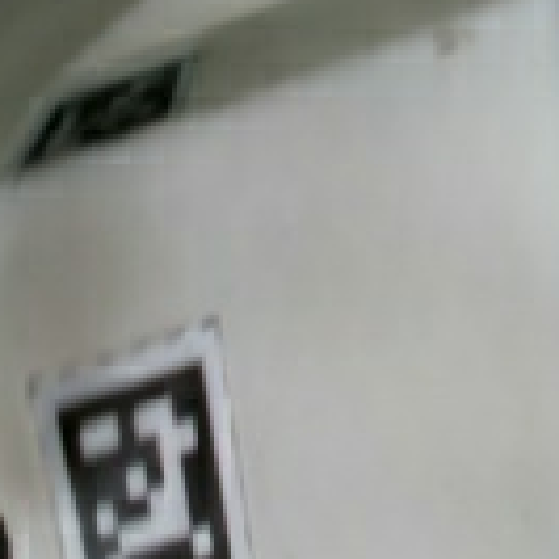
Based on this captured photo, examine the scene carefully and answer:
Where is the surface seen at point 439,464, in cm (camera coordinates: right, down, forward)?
(2.2, 1.4, 9.1)

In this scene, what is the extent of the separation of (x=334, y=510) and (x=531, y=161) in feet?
0.122

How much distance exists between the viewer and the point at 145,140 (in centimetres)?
8.1

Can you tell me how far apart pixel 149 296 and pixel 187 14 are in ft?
0.138

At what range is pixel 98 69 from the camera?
11.6 centimetres

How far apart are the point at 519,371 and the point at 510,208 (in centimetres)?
1.3

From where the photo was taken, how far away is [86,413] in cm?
8.9

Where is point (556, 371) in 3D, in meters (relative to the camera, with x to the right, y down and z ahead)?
(0.037, 0.007, 0.087)

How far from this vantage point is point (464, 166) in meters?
0.082

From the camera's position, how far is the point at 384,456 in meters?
0.091

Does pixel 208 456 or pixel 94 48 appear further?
pixel 94 48

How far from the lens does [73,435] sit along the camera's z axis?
0.090 m

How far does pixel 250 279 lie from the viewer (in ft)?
0.280

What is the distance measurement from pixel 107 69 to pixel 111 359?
0.127ft

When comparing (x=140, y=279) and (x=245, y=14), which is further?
(x=245, y=14)

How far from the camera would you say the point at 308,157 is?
0.082 metres

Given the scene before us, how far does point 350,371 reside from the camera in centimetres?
8.8

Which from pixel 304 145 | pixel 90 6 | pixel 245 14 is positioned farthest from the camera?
pixel 90 6

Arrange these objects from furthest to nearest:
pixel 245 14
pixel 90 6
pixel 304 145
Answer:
pixel 90 6 > pixel 245 14 > pixel 304 145

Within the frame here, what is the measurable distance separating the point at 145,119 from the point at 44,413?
0.026 m

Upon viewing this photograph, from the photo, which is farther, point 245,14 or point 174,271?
point 245,14

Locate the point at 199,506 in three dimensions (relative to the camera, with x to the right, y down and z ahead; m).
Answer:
(-0.011, 0.017, 0.092)
